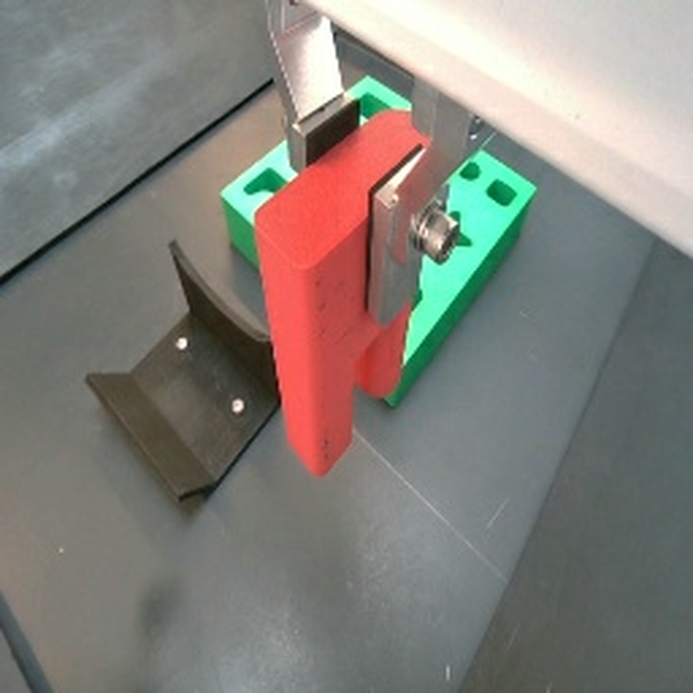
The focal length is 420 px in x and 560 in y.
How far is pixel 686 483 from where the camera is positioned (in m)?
0.27

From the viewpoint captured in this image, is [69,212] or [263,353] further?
[69,212]

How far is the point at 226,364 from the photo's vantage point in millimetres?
384

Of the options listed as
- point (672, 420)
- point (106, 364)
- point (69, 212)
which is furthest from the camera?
point (69, 212)

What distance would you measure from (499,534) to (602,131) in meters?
0.31

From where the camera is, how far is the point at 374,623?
30.0 centimetres

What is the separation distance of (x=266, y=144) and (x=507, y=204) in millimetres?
296

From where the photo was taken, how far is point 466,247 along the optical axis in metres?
0.39

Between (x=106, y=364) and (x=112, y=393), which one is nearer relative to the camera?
(x=112, y=393)

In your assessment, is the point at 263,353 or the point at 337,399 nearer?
the point at 337,399

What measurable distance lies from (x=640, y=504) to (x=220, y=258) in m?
0.40

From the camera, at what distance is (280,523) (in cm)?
33.0

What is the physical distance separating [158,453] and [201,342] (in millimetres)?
98

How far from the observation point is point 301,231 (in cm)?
11.7

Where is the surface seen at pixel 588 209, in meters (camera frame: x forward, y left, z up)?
(0.493, -0.295, 0.121)

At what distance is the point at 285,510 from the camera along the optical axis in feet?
1.10

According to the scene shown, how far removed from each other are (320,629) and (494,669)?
4.59 inches

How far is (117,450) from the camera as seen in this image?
13.94 inches

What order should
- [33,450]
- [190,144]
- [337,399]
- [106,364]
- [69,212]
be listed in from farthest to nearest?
[190,144] → [69,212] → [106,364] → [33,450] → [337,399]

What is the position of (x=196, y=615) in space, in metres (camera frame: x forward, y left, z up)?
(0.300, 0.102, -0.145)

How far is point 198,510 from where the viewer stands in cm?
33.4

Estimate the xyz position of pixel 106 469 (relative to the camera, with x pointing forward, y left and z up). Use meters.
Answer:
(0.346, 0.191, -0.076)

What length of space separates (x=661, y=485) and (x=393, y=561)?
187 millimetres
